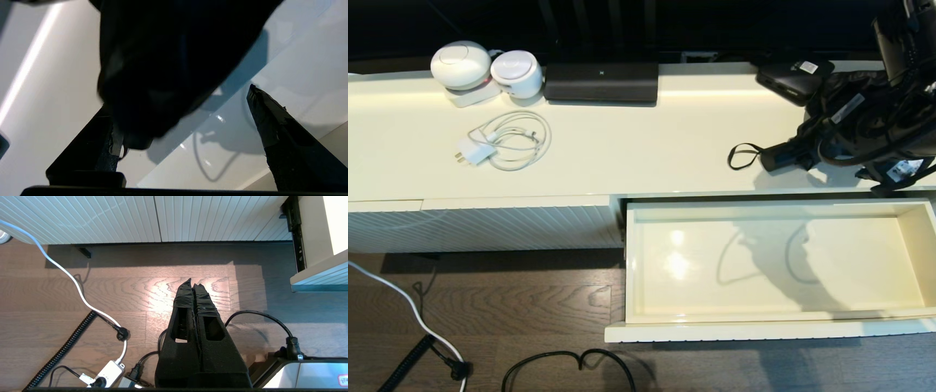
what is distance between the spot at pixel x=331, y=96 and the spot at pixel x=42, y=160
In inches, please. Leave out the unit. 17.4
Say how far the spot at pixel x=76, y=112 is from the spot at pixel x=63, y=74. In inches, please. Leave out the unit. 1.9
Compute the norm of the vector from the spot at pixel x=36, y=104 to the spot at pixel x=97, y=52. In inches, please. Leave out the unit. 4.9
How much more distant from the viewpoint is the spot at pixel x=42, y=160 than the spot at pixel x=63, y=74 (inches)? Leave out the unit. 1.8
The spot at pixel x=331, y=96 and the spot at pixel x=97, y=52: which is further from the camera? spot at pixel x=331, y=96
